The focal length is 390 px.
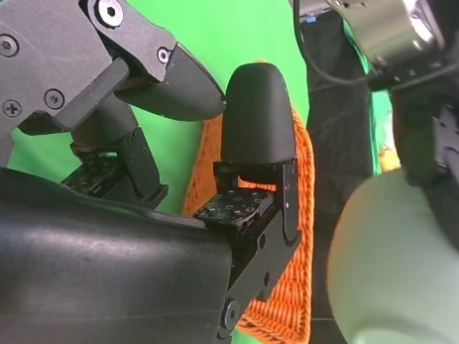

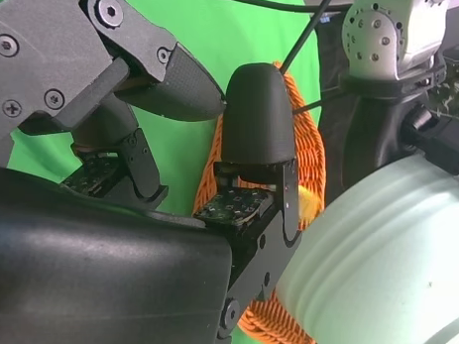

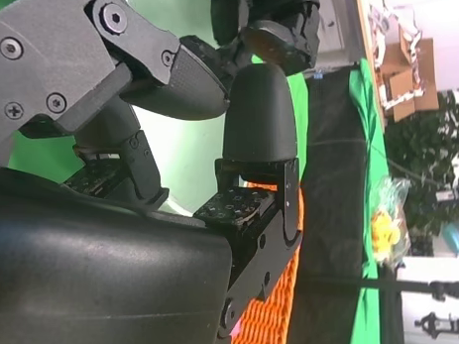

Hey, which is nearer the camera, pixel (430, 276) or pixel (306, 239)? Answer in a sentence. When pixel (430, 276) and pixel (306, 239) are compared by distance to the camera, the closer is pixel (306, 239).
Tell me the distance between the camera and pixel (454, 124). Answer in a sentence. Relative to the camera, pixel (454, 124) sits at a depth of 403.4cm.
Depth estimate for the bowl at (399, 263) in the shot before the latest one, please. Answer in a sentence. The depth of the bowl at (399, 263) in the shot before the latest one is 24.6cm.
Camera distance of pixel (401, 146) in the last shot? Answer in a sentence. The distance between the camera and pixel (401, 146) in the last shot comes out to 417.2cm.
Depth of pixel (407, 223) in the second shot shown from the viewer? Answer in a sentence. The estimated depth of pixel (407, 223) in the second shot shown from the camera is 24.6cm.
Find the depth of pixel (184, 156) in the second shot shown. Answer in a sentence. Relative to the camera, pixel (184, 156) in the second shot shown sits at a depth of 39.5cm.
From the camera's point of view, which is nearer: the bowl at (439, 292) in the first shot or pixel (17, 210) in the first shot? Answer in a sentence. Of the bowl at (439, 292) in the first shot and pixel (17, 210) in the first shot, the camera is closer to pixel (17, 210) in the first shot.
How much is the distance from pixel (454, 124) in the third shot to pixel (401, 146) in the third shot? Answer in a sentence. In the real scene, pixel (454, 124) in the third shot and pixel (401, 146) in the third shot are separated by 58.0cm, point to point.
